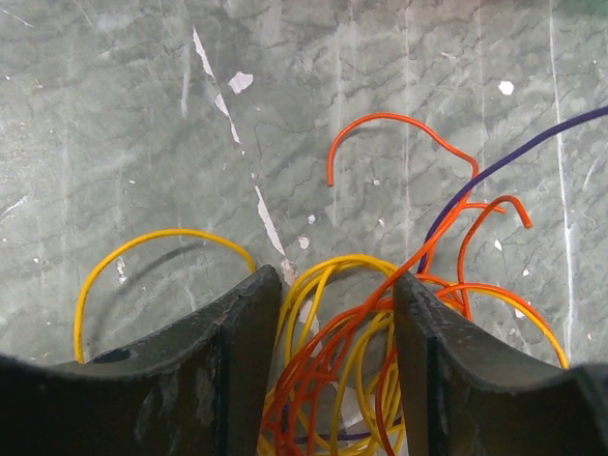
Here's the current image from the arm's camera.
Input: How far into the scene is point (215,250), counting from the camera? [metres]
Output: 0.152
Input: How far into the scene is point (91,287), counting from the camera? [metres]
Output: 0.143
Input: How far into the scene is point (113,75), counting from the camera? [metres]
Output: 0.150
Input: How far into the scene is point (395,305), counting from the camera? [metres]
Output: 0.144
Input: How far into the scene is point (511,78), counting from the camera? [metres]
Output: 0.185
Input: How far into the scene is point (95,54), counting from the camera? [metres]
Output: 0.149
